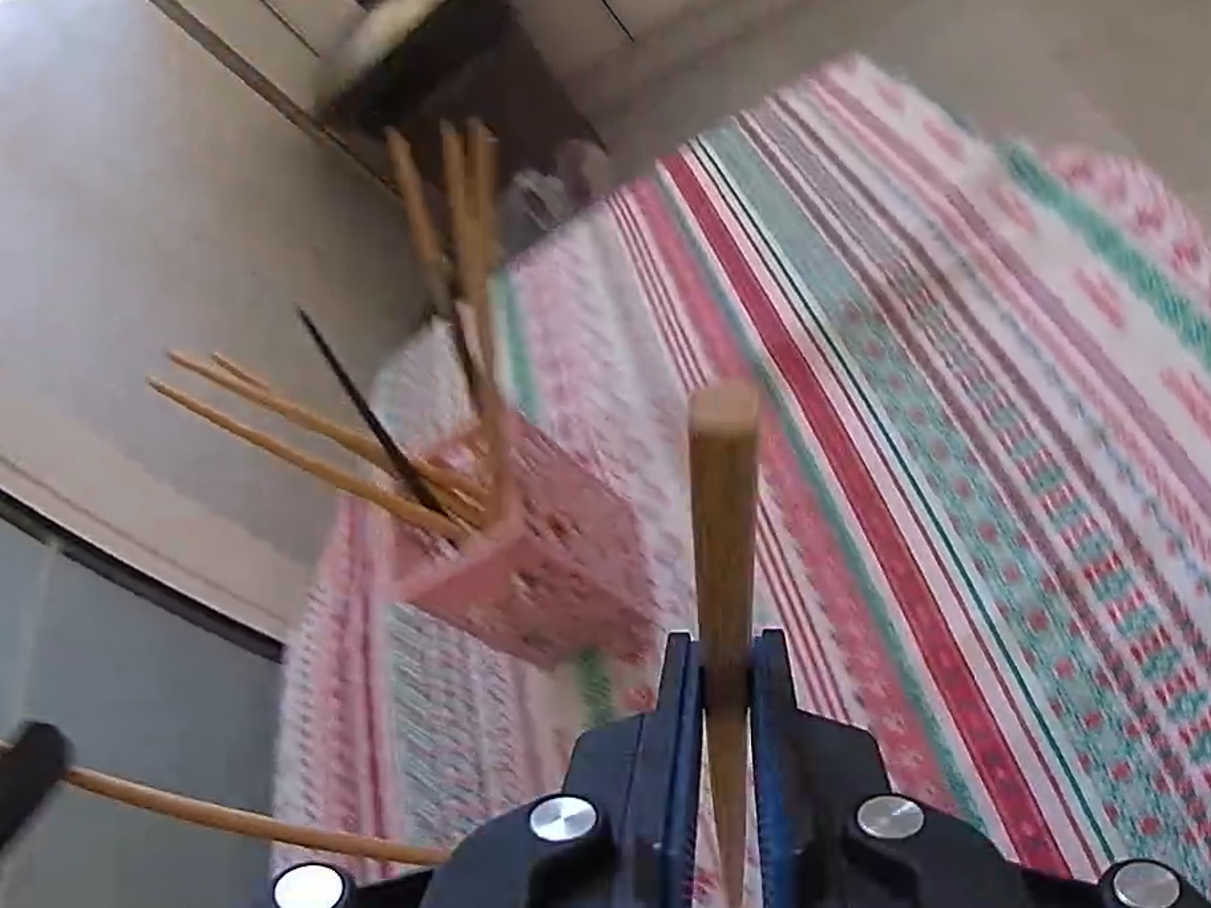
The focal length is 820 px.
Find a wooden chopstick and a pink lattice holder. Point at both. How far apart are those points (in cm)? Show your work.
Wooden chopstick: at (301, 460), depth: about 32.2 cm
Pink lattice holder: at (552, 580), depth: about 32.7 cm
Offset in the image plane: about 12.3 cm
Depth offset = 32.7 - 32.2 = 0.5 cm
Distance = sqrt(offset in the image plane^2 + depth offset^2) = sqrt(12.3^2 + 0.5^2) = 12.3 cm
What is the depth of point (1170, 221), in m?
0.334
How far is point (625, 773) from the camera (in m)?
0.092
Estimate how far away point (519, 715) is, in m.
0.379
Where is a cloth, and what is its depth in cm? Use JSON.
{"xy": [1084, 537], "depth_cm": 28.7}
